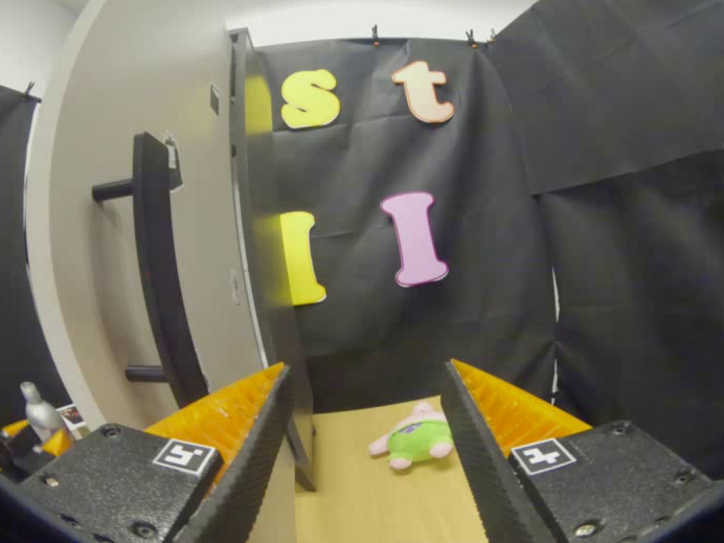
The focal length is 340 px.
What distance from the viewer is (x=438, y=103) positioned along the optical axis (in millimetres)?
918

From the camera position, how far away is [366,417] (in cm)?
84.2

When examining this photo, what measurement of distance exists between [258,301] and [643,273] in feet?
2.65

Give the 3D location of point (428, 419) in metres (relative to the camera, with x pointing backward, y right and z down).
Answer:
(-0.616, 0.132, 0.343)

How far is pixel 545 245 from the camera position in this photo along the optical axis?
2.963ft

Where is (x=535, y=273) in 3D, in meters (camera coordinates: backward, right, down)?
(-0.913, 0.517, 0.018)

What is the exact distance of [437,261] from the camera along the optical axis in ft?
3.04

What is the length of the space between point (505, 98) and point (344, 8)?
0.74m

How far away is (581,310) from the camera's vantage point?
802mm

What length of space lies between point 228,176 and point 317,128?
63.2cm

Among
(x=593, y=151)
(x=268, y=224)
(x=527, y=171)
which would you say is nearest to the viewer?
(x=268, y=224)

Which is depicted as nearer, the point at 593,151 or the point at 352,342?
the point at 593,151

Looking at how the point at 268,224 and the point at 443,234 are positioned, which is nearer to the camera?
the point at 268,224

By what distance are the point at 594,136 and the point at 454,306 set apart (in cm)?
65.7

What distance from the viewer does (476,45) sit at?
0.89 m

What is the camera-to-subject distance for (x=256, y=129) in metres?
0.48

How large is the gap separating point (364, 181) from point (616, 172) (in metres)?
0.69

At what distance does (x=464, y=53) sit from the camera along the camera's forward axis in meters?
0.90

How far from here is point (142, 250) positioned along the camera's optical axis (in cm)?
11.1

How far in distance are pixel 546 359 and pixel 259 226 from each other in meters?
0.98

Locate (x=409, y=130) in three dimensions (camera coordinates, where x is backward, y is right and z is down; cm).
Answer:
(-92.0, 14.5, -47.9)

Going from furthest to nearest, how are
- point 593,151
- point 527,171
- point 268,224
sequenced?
point 527,171, point 593,151, point 268,224
